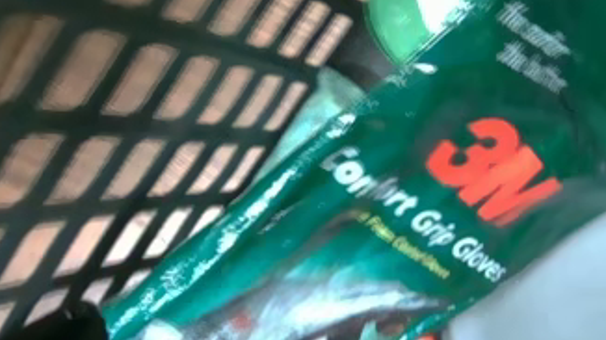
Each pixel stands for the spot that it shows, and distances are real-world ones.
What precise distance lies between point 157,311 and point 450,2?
0.447ft

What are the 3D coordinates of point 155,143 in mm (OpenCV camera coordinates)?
(-51, -10, 226)

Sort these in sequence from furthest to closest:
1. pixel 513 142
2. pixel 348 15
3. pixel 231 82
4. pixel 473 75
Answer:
pixel 348 15 > pixel 231 82 > pixel 513 142 > pixel 473 75

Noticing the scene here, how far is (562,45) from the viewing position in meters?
0.162

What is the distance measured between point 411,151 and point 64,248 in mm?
130

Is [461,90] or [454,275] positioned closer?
[461,90]

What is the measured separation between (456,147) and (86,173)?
0.393ft

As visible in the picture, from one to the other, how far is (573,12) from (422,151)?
0.060 m

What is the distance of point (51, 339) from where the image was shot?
8.9cm

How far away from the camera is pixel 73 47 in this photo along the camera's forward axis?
168 mm

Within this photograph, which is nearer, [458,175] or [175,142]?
[458,175]

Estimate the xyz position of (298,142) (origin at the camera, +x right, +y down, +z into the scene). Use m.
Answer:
(-0.001, -0.013, 0.275)

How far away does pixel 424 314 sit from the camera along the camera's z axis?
0.251 metres

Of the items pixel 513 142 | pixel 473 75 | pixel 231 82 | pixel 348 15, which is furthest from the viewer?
pixel 348 15

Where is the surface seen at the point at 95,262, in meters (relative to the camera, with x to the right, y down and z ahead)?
(-0.079, 0.035, 0.253)

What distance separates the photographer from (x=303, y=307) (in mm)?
228

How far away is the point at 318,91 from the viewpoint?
27.5 centimetres

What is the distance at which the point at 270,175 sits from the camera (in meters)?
0.182

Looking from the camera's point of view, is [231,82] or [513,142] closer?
[513,142]

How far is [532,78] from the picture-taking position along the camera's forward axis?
0.169 metres

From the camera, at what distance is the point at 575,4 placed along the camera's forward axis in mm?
152

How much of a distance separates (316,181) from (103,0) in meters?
0.075

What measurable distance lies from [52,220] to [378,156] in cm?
11.1
